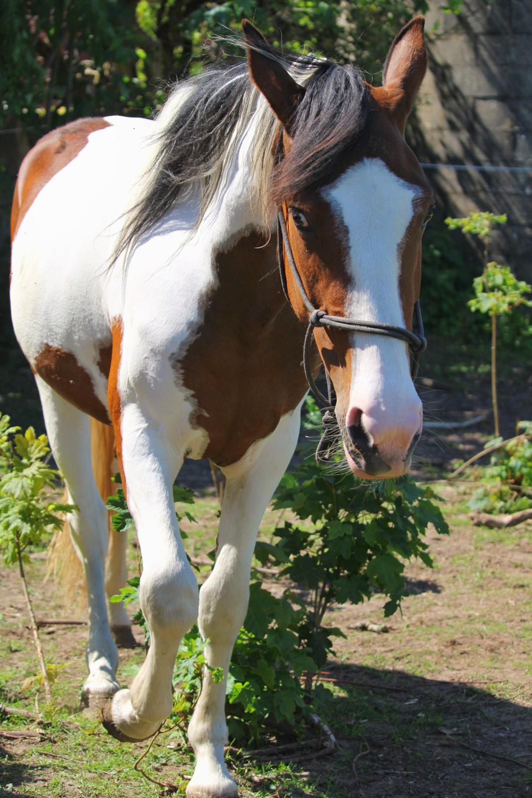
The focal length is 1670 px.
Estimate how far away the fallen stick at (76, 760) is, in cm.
516.4
